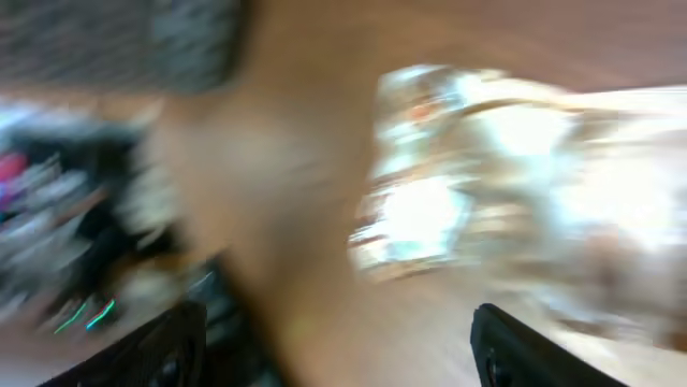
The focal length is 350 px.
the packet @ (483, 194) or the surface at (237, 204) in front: The packet @ (483, 194).
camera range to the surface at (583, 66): 18.5 centimetres.
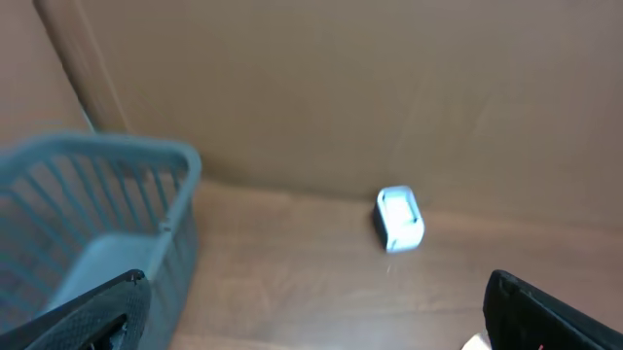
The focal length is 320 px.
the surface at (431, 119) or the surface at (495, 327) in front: The surface at (495, 327).
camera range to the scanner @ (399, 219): 72.4 centimetres.
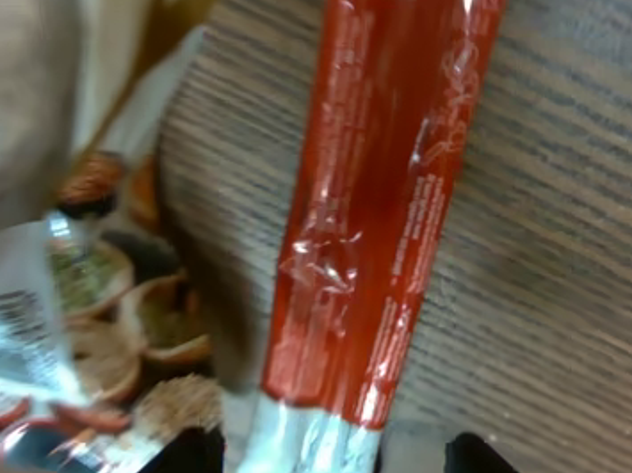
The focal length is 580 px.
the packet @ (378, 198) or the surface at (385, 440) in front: The packet @ (378, 198).
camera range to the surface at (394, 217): 10.4 centimetres.
